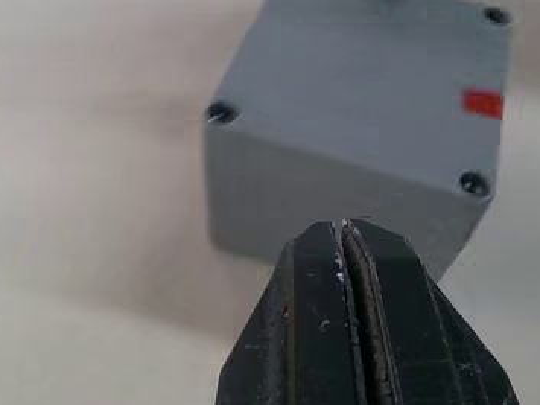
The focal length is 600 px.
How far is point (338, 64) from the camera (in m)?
0.154
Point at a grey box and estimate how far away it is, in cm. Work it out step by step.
Position in the image: (353, 108)
Opposite edges: (211, 102), (499, 130)
Size in the image = √((499 - 211)² + (130 - 102)²) = 289 px
True size ≈ 7.0 cm
Depth = focal length × true size / size in the image = 600 × 7.0 / 289 = 14.5 cm
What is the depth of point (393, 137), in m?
0.141
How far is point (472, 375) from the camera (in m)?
0.064
